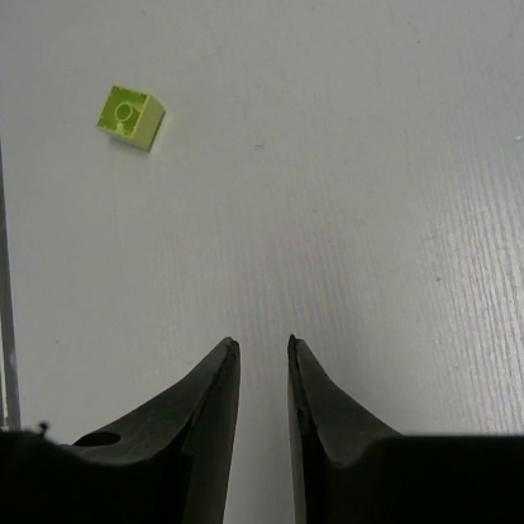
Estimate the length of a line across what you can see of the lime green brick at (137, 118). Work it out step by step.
Actual size ≈ 3.8 cm
Edge pixels: (104, 105), (158, 127)
Apparent size = √((158 - 104)² + (127 - 105)²) = 58 px
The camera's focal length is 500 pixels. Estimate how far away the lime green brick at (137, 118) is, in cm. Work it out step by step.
Distance = focal length × actual size / apparent size = 500 × 3.8 / 58 = 32.8 cm
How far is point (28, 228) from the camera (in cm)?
36.2
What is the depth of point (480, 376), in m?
0.265
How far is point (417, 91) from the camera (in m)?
0.292
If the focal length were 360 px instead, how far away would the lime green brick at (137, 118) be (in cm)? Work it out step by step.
Distance = focal length × actual size / apparent size = 360 × 3.8 / 58 = 23.6 cm
